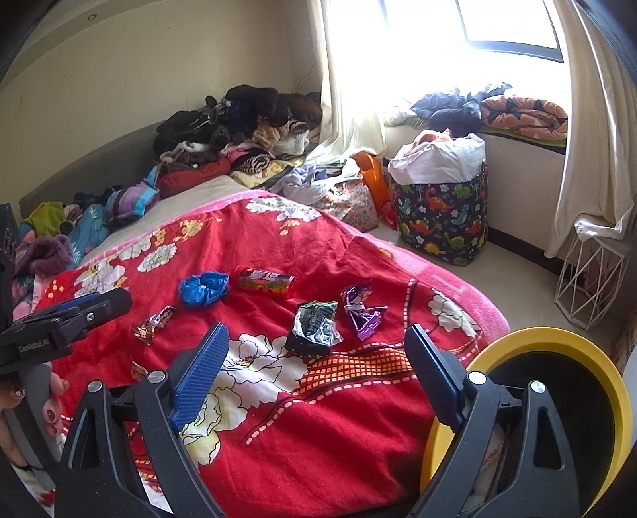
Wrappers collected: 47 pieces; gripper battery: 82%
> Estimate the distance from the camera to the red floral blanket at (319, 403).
Roughly 198 mm.
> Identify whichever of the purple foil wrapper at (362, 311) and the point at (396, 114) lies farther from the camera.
The more distant is the point at (396, 114).
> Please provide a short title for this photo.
Discarded Wrappers on a Bed
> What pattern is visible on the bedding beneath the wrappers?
The bedding bears a pattern of large, pale flowers.
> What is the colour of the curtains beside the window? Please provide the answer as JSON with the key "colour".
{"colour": "cream"}
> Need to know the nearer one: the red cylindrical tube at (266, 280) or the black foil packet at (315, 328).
It looks like the black foil packet is nearer.
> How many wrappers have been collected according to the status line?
47 pieces
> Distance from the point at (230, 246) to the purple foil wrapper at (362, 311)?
Approximately 313 mm.
